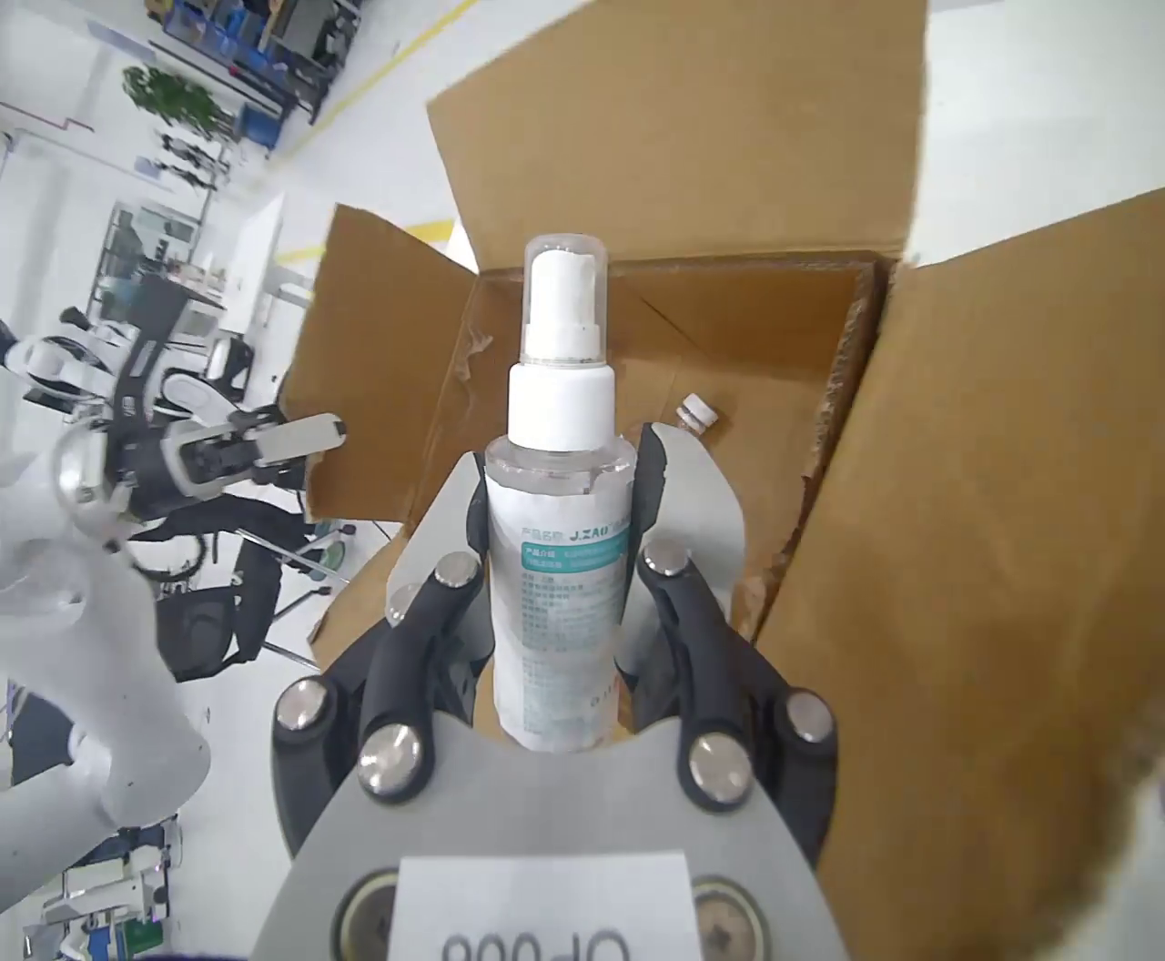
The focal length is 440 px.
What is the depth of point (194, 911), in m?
2.97
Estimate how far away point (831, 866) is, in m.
0.13
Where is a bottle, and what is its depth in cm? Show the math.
Location: (560, 471)
Edges: (488, 493), (631, 493)
Size in the image = 631 − 488 = 143 px
Real size ≈ 3.4 cm
Distance from the camera = focal length × real size ÷ size in the image = 440 × 3.4 ÷ 143 = 10.5 cm
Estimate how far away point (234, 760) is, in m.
2.77
